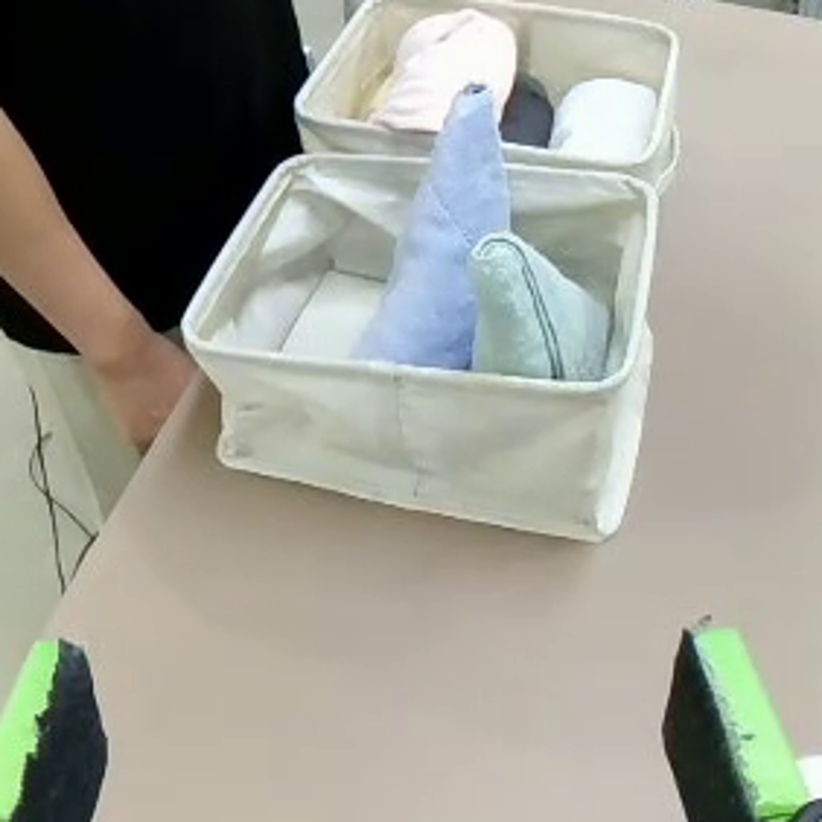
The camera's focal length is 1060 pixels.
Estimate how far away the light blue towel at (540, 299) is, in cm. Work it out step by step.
True size ≈ 7.0 cm
Edges: (540, 255), (540, 377)
Size in pixels = 377 - 255 = 122 px
Distance = focal length · true size / size in pixels = 1060 · 7.0 / 122 = 60.8 cm
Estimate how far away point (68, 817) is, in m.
0.120
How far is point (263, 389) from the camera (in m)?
0.654
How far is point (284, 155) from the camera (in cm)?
91.4
